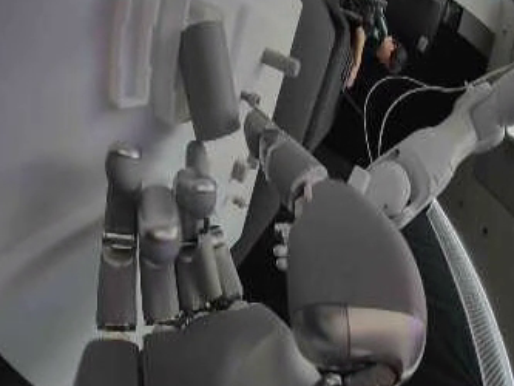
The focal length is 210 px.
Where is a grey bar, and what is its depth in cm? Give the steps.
Pixel: (210, 79)
Opposite edges: (184, 85), (231, 75)
Size in the image = √((231 - 184)² + (85 - 75)²) = 48 px
True size ≈ 2.8 cm
Depth = focal length × true size / size in the image = 210 × 2.8 / 48 = 12.2 cm
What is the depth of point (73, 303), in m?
0.11
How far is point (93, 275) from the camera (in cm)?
12.7
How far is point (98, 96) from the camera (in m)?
0.09
